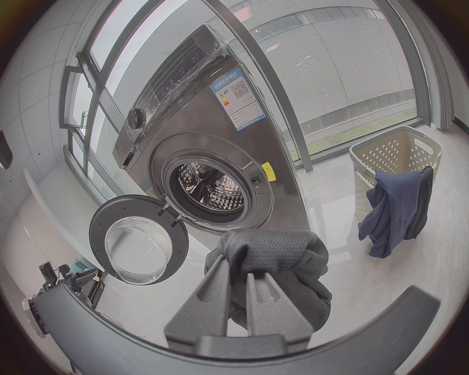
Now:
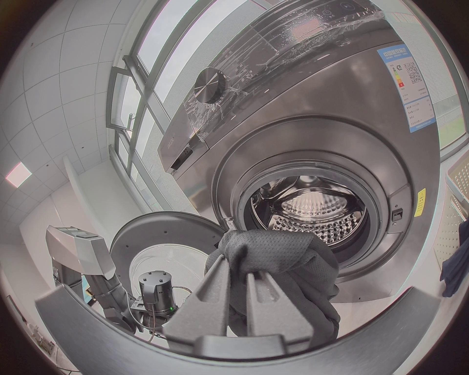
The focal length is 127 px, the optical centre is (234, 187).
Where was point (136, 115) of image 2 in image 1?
[88, 112]
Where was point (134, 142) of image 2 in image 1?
[88, 140]
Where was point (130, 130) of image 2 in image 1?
[83, 127]
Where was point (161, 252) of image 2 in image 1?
[124, 224]
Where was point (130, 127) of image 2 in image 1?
[83, 125]
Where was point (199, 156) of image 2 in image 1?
[138, 156]
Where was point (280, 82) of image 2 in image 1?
[165, 117]
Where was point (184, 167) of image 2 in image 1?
[131, 164]
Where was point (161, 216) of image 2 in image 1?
[120, 199]
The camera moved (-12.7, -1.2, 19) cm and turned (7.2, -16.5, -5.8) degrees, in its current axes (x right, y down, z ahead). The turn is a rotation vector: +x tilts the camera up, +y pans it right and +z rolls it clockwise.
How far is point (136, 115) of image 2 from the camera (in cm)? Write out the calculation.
Same point in image 1: (88, 112)
Lens distortion: too large to triangulate
Depth by eye ≈ 155.1 cm
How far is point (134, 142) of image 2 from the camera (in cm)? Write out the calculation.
Same point in image 1: (88, 140)
Lens distortion: too large to triangulate
Depth by eye ≈ 205.4 cm
